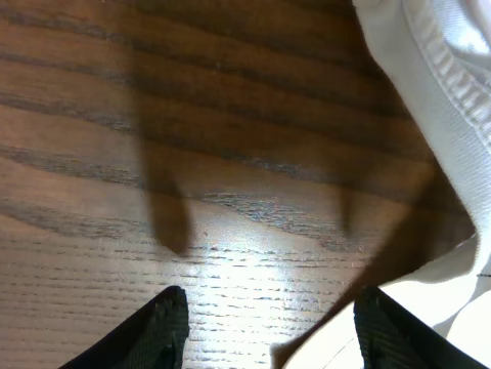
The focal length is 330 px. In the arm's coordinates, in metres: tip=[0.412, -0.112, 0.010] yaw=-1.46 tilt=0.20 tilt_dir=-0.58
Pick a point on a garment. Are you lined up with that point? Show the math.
Garment: pixel (487, 60)
Where the gripper would land: (262, 267)
Offset right in the image ≈ 0.061 m
Offset up in the image ≈ 0.067 m
Image right, in the arm's axes = (cos(yaw), sin(yaw)) = (cos(-1.46), sin(-1.46)) = (0.111, -0.994)
Image up, in the arm's axes = (-sin(yaw), cos(yaw)) = (0.994, 0.111)
Move = offset right * image right + offset up * image up = 0.061 * (0.111, -0.994) + 0.067 * (0.994, 0.111) = (0.073, -0.053) m
Goal = tip + move = (0.412, -0.112) + (0.073, -0.053) = (0.485, -0.165) m
Distance to move = sqrt(0.073^2 + (-0.053)^2) = 0.090 m
Lined up (within 0.02 m)? 0.090 >= 0.02, so no
